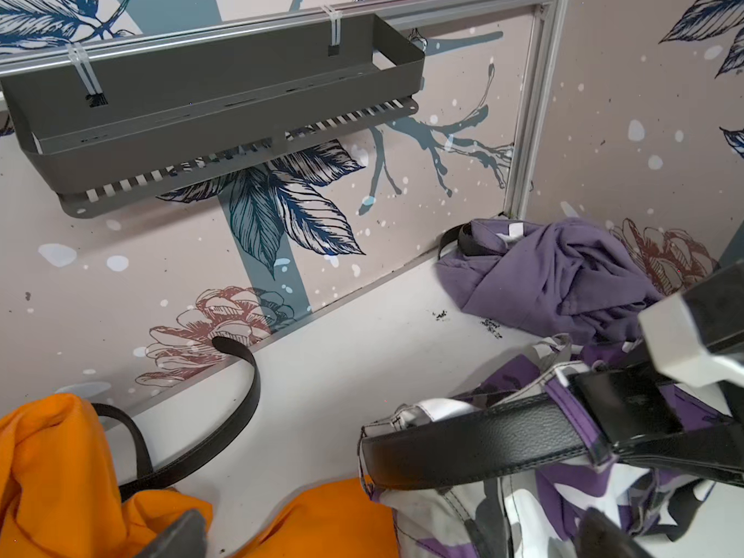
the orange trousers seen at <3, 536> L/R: left
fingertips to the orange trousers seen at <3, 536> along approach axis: 0.135 m
